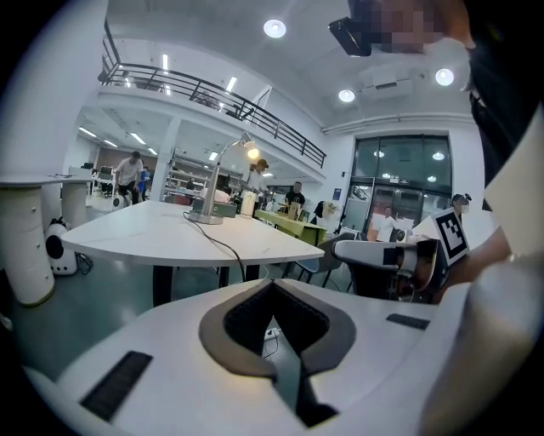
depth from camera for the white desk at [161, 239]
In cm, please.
Roughly 22.3 centimetres.
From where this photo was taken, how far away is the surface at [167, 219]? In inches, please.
Roughly 15.0 inches.
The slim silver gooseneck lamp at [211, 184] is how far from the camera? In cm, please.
Roughly 49.3 centimetres.
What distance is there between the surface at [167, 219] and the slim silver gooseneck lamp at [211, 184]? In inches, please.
Roughly 8.5 inches.
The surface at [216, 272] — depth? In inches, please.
Roughly 51.9 inches.
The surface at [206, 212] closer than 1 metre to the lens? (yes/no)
Yes.
